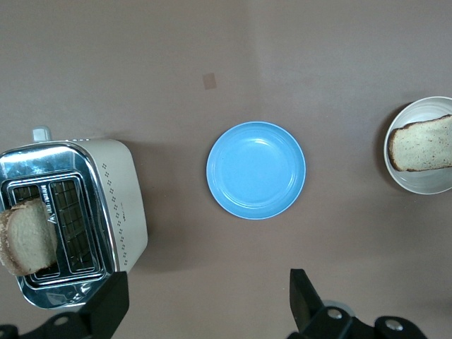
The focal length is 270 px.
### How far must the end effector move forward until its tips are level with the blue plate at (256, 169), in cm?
40.2 centimetres.

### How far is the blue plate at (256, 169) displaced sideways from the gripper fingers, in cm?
6.6 centimetres to the right, more or less.

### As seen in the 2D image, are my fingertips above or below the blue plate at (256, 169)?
In the 2D image, the fingertips are below the blue plate at (256, 169).

